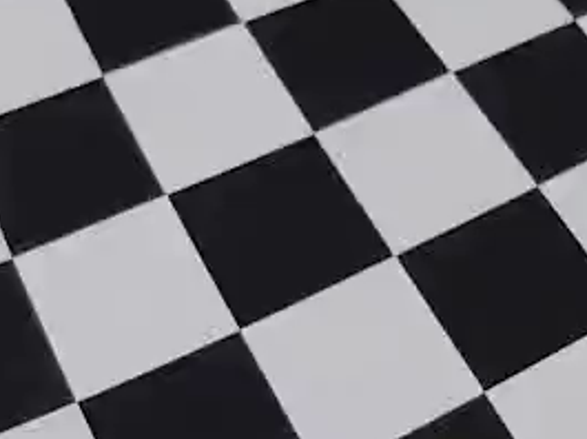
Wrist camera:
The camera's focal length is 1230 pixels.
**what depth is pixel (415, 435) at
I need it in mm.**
Looks like 129 mm.

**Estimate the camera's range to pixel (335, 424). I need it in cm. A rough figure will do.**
The depth is 13 cm.

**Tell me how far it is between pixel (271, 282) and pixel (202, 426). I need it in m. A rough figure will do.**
Close to 0.02 m.

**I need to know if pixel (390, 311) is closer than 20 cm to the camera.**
Yep.

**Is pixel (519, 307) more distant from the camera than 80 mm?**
Yep.

